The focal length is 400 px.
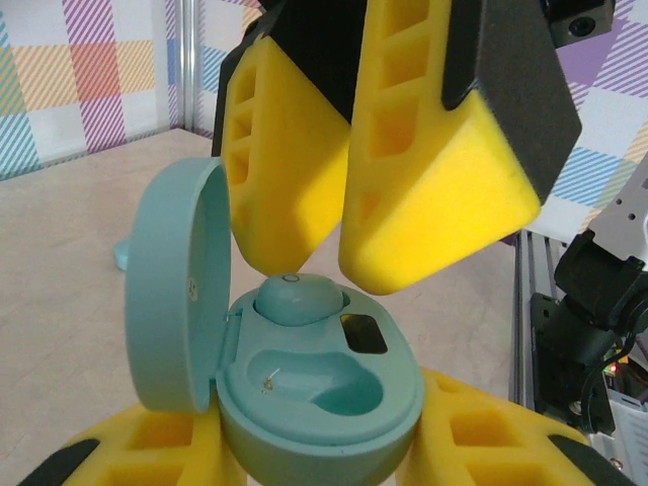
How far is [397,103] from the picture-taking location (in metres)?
0.07

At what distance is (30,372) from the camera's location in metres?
0.33

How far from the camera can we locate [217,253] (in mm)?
89

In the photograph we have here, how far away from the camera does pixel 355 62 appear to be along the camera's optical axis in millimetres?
127

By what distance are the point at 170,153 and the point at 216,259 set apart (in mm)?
713

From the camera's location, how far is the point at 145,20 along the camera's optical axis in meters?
0.72

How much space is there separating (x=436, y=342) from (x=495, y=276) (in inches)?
7.58

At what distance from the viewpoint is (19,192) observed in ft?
1.77

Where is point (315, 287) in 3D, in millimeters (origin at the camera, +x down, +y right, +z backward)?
(10, -1, -92)

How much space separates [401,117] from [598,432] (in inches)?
17.24

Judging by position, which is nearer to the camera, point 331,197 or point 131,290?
point 131,290

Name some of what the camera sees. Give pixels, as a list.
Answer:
- charging case [334,406]

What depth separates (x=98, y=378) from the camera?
332mm

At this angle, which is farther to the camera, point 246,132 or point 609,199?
point 609,199

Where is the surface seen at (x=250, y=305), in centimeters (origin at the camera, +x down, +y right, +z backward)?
(1.4, -1.6, -9.3)

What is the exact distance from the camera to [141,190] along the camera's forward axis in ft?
1.98

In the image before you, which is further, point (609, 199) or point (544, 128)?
point (609, 199)

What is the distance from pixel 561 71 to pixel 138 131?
2.756 feet
